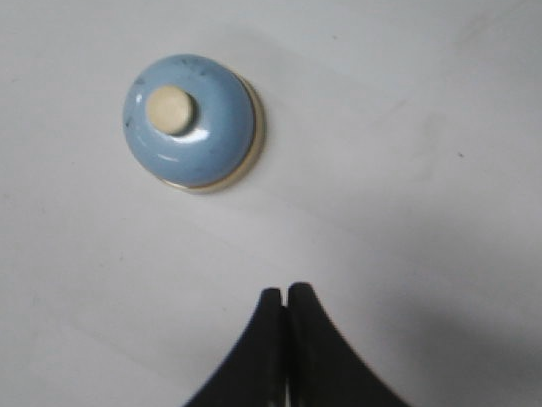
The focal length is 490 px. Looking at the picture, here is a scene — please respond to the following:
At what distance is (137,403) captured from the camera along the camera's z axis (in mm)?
247

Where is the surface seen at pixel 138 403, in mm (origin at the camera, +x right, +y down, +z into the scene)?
(-65, 97, 246)

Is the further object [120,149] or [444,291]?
[120,149]

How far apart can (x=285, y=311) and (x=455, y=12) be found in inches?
7.61

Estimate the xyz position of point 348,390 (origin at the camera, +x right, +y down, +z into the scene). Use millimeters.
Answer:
(11, 27, 73)

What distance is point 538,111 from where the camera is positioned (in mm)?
227

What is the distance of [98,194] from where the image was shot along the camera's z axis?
0.252 meters

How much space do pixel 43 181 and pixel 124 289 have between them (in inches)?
2.74

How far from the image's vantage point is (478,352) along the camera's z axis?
22.8cm

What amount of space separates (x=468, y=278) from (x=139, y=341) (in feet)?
0.528

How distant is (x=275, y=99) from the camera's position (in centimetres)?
24.2

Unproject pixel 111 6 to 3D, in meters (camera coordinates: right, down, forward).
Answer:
(-0.082, -0.101, 0.255)

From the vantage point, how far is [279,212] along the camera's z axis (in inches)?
9.47

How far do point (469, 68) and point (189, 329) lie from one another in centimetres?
18.4

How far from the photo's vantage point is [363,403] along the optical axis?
0.069 metres

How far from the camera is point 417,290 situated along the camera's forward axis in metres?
0.232

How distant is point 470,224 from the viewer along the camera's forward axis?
229mm

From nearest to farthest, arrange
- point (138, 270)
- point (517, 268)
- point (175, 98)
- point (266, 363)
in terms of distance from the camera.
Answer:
point (266, 363), point (175, 98), point (517, 268), point (138, 270)

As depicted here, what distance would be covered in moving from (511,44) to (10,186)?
0.257 metres

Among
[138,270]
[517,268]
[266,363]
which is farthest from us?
[138,270]

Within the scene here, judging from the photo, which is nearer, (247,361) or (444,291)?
(247,361)

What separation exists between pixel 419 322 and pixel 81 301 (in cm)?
16.5
